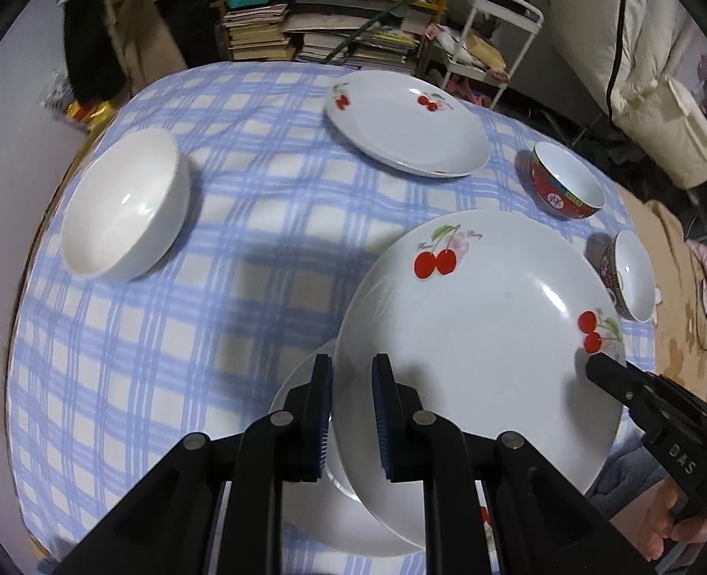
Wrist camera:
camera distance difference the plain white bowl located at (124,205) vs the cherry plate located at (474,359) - 6.0 centimeters
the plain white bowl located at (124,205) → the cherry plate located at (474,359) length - 32.2 centimeters
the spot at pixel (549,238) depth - 14.5 centimeters
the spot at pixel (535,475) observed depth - 5.1 centimeters
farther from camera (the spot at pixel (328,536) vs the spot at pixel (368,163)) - the spot at pixel (368,163)
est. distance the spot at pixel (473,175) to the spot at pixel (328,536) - 36.0 centimeters
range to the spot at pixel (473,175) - 27.7 centimeters
